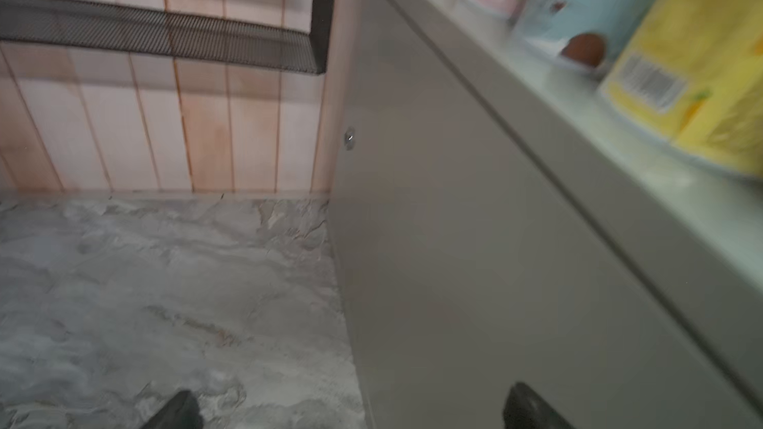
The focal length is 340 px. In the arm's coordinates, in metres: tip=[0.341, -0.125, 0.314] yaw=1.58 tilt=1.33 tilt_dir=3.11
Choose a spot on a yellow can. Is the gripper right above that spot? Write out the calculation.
Yellow can: pixel (741, 51)
Spot straight below the gripper: below the image
Gap right in the image ≈ 0.109 m
Gap up in the image ≈ 0.069 m
Image right, in the arm's axes = (cos(yaw), sin(yaw)) = (cos(1.58), sin(1.58)) = (-0.009, 1.000)
Image up, in the arm's axes = (-sin(yaw), cos(yaw)) = (-1.000, -0.009)
Move = gap right × image right + gap up × image up = 0.109 × (-0.009, 1.000) + 0.069 × (-1.000, -0.009) = (-0.070, 0.108) m
New position = tip + move = (0.341, -0.125) + (-0.070, 0.108) = (0.271, -0.017) m
Distance to move = √((-0.070)² + 0.108²) = 0.129 m
Lined up (within 0.02 m)? 0.129 ≥ 0.02, so no
